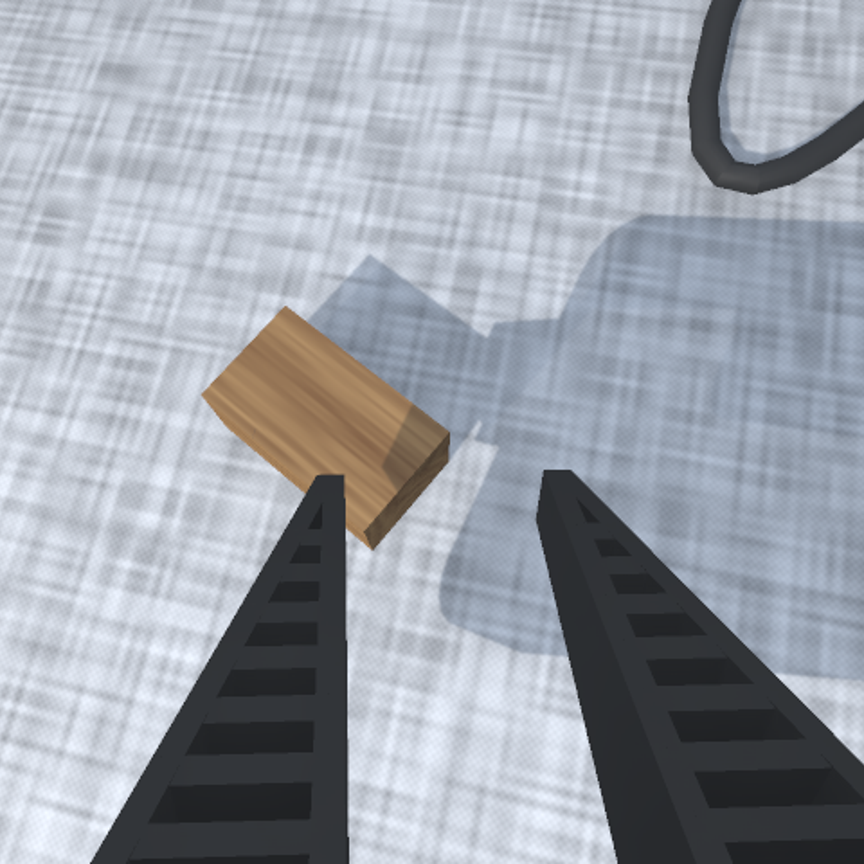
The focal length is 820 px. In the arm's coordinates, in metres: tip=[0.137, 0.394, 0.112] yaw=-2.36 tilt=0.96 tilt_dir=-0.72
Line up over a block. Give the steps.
Block: at (330, 423)
Going straight down, the gripper lands at: (442, 537)
Gap right in the image ≈ -0.021 m
Gap up in the image ≈ 0.019 m
Image right, in the arm's axes = (cos(yaw), sin(yaw)) = (cos(-2.36), sin(-2.36)) = (-0.710, -0.704)
Image up, in the arm's axes = (-sin(yaw), cos(yaw)) = (0.704, -0.710)
Move = gap right × image right + gap up × image up = -0.021 × (-0.710, -0.704) + 0.019 × (0.704, -0.710) = (0.028, 0.001) m
New position = tip + move = (0.137, 0.394) + (0.028, 0.001) = (0.165, 0.395) m
Distance to move = √(0.028² + 0.001²) = 0.028 m
Lined up already (within 0.02 m)? 0.028 ≥ 0.02, so no
